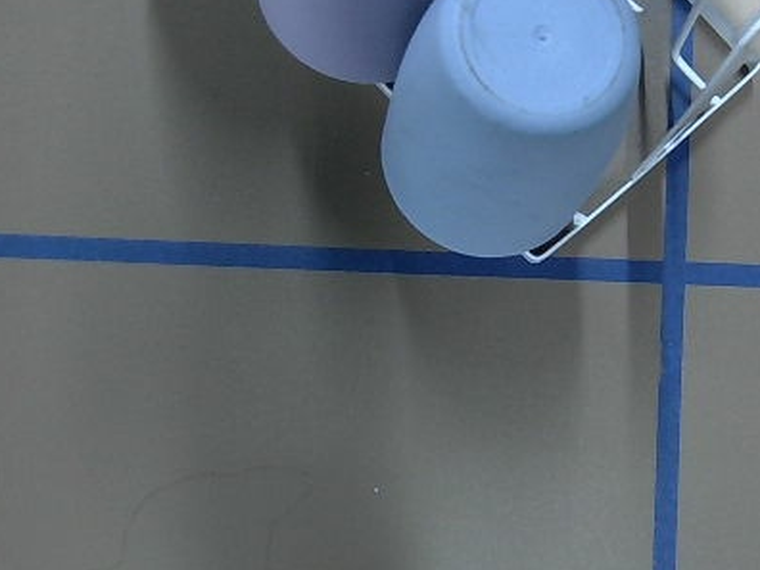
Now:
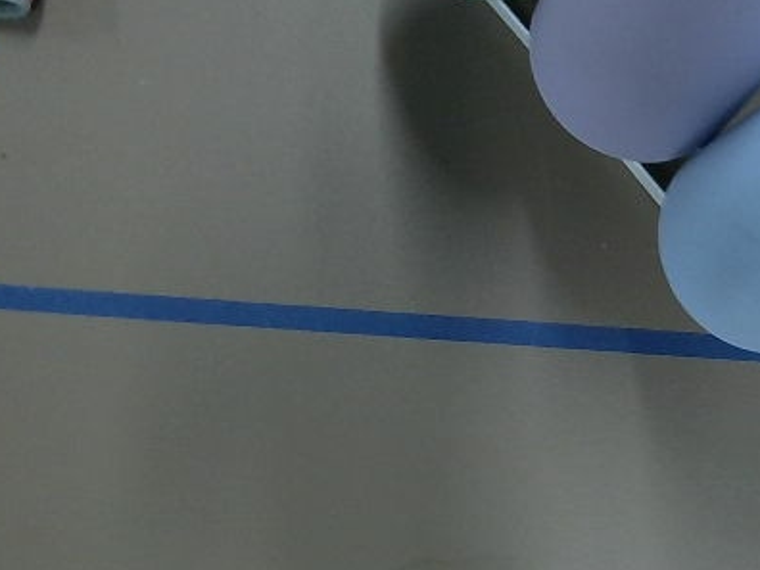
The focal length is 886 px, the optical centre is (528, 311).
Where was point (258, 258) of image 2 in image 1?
[35, 193]
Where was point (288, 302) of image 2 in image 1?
[66, 234]
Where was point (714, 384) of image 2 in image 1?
[475, 300]
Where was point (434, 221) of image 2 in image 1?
[205, 154]
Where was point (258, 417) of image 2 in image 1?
[40, 344]
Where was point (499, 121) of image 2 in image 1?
[265, 58]
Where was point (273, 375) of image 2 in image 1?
[53, 303]
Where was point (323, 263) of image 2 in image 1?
[99, 196]
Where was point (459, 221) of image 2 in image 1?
[229, 153]
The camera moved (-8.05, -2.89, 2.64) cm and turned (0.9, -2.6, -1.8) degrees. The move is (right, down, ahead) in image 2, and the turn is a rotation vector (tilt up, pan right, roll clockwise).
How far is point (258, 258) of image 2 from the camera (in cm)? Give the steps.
Same point in image 1: (35, 193)
Lens distortion: small
Corrected for the turn = (35, 193) rotated by (-0.9, 2.6, 1.8) degrees = (91, 195)
Parallax in x = 91 - 258 = -167 px
Pixels from centre = 91 - 528 = -437 px
Depth = (focal length * move right - pixels from centre * move ahead) / parallax = (886 * (-8.05) - (-437) * 2.64) / (-167) = (-7132.3 - (-1153.68)) / (-167) = -5978.62 / (-167) = 35.8 cm
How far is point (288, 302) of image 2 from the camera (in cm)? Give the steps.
Same point in image 1: (66, 234)
Lens distortion: small
Corrected for the turn = (66, 234) rotated by (-0.9, 2.6, 1.8) degrees = (119, 236)
Parallax in x = 119 - 288 = -169 px
Pixels from centre = 119 - 528 = -409 px
Depth = (focal length * move right - pixels from centre * move ahead) / parallax = (886 * (-8.05) - (-409) * 2.64) / (-169) = (-7132.3 - (-1079.76)) / (-169) = -6052.54 / (-169) = 35.8 cm
